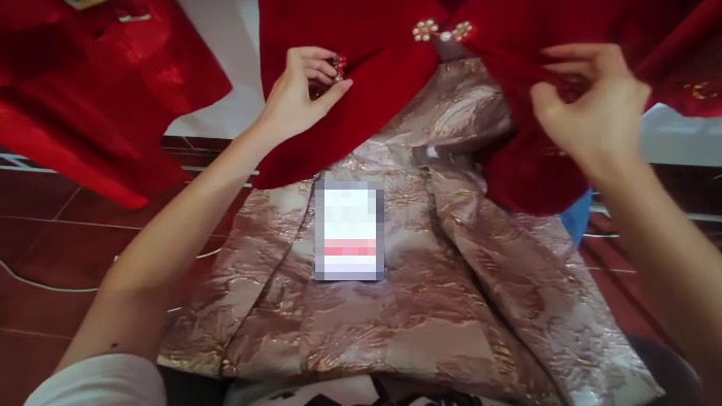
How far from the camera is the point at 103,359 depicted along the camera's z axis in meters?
0.211

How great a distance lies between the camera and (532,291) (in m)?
0.368

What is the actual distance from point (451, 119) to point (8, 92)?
60.9 centimetres

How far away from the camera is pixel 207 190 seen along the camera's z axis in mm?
302

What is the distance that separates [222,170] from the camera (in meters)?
0.308

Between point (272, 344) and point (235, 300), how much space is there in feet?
0.226

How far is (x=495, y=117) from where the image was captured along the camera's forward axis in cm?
38.6

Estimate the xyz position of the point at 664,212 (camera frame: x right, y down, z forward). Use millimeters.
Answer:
(219, 8, 262)

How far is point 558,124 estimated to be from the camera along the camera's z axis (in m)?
0.267

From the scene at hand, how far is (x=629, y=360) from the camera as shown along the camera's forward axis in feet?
1.189

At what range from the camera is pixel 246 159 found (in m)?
0.321

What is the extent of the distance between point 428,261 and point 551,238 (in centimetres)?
17.4

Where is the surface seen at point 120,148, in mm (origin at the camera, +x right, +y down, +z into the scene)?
(-504, -151, 658)

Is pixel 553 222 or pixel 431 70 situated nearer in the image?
pixel 431 70

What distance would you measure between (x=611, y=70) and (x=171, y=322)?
0.465 m

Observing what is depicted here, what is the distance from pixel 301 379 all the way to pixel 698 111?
17.28 inches

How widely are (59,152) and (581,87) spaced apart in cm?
73.5

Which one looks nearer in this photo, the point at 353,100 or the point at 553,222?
the point at 353,100

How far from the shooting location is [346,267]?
402mm

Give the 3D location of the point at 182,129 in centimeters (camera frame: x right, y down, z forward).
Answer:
(-55.4, -30.3, 98.3)
